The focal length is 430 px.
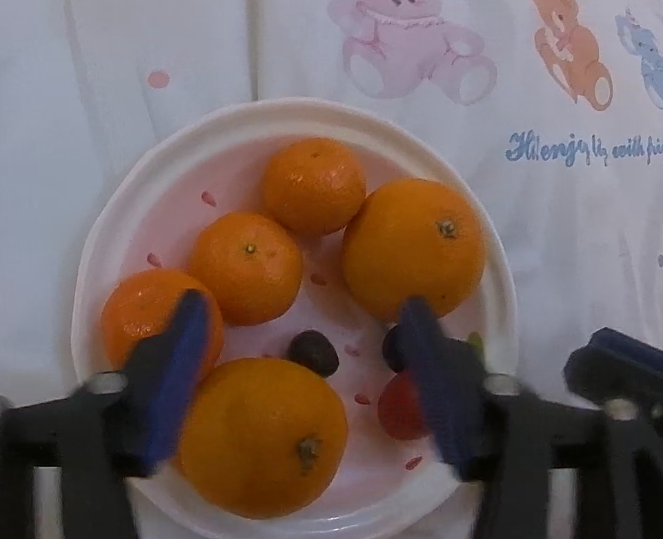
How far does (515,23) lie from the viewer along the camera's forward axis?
0.850ft

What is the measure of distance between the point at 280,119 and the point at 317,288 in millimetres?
77

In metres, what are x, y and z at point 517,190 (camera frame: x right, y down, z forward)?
(0.110, -0.043, 0.231)

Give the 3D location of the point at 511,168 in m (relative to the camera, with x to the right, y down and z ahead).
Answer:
(0.108, -0.057, 0.232)

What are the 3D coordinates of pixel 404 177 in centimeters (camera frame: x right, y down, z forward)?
(3.6, -4.4, 20.2)

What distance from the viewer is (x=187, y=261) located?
0.166 metres

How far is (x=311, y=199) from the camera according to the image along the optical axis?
0.164 metres

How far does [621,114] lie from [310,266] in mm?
309

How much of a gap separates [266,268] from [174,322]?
0.176 ft

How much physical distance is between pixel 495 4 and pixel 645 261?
0.230 meters

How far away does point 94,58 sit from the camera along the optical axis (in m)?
0.159

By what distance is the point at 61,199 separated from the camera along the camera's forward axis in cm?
14.8

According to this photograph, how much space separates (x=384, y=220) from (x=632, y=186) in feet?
0.835

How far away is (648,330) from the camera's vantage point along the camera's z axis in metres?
0.259

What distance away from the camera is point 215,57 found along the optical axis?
183 mm

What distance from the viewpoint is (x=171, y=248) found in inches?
6.41

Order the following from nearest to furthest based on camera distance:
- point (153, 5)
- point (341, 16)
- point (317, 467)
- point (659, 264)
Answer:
1. point (317, 467)
2. point (153, 5)
3. point (341, 16)
4. point (659, 264)

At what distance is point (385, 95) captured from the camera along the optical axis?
21.6 cm

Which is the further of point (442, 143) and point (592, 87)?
point (592, 87)

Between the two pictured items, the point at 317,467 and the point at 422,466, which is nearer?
the point at 317,467

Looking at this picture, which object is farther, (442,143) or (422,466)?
(442,143)

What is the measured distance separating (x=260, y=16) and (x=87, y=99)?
0.101 m

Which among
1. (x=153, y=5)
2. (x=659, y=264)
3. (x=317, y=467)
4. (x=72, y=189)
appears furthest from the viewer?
(x=659, y=264)
